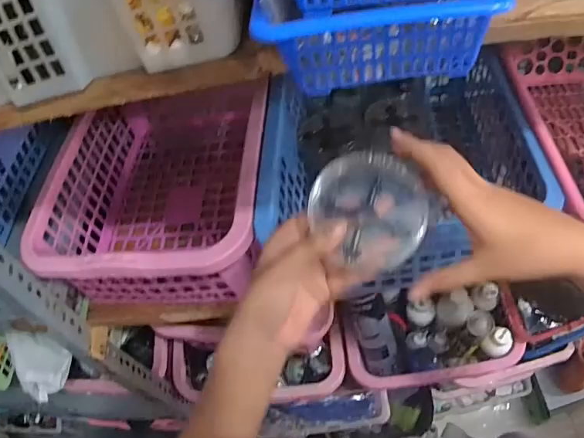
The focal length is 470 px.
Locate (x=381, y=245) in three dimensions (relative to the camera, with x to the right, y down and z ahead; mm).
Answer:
(67, 21, 356)

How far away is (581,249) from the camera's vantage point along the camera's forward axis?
10.99 inches

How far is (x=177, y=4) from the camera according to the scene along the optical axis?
0.258 meters

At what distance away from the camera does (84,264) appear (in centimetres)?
48.8

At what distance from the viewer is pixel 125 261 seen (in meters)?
0.480

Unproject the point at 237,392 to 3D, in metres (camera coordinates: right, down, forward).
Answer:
(-0.049, 0.143, 0.372)

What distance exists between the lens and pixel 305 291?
1.253 ft

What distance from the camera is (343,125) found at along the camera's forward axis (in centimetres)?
64.5

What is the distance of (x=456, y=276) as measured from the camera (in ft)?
1.027

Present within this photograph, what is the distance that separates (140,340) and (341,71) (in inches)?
29.18

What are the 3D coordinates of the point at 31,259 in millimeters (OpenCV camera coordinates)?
(-309, 60, 497)

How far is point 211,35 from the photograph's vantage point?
276 mm

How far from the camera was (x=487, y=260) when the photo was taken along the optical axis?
303 millimetres

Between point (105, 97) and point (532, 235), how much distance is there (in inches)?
12.38
